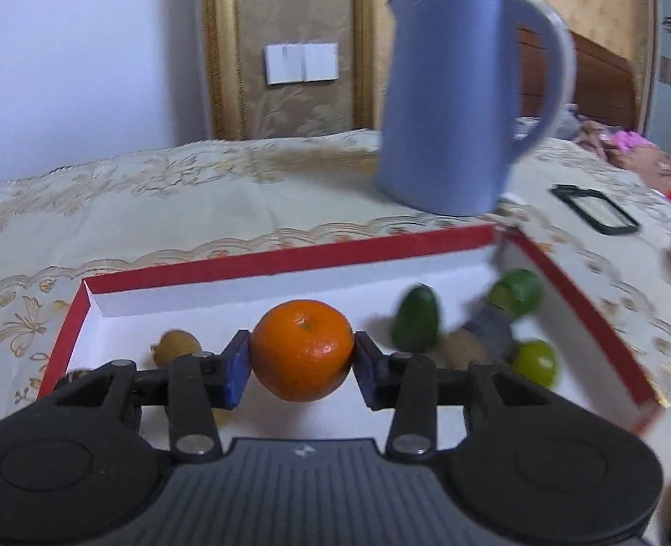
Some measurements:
Comparing the spot at pixel column 29, row 351 with the spot at pixel column 596, row 136, the object at greater depth is the spot at pixel column 596, row 136.
The distance between the lens and the spot at pixel column 523, row 237 is 257 millimetres.
The camera sees the spot at pixel column 429, row 180 at a depth of 344 millimetres.
Seen from the camera, the spot at pixel column 86, row 135 lies further off than the spot at pixel column 240, row 287 by about 424 millimetres.
The distance between the camera and the spot at pixel column 474, row 169 comes out to 330 millimetres.
